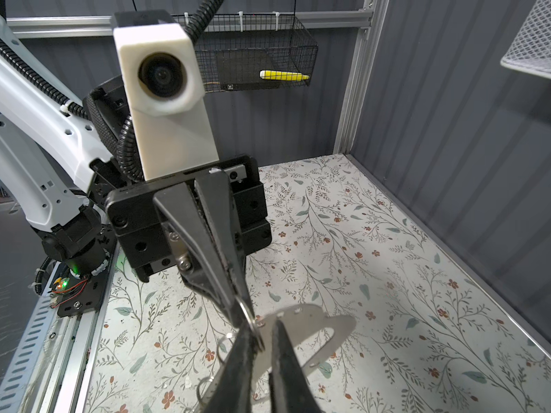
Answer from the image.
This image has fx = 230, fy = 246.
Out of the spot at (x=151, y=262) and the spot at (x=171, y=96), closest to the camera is the spot at (x=171, y=96).
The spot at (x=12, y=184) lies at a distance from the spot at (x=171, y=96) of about 38.1 cm.
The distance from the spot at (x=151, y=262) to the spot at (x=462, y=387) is 47.1 cm.
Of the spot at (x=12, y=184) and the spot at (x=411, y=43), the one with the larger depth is the spot at (x=411, y=43).
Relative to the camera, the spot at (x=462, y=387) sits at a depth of 36.7 cm.
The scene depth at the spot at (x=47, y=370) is 34.8 cm.
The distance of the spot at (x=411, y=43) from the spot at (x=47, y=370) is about 94.9 cm.
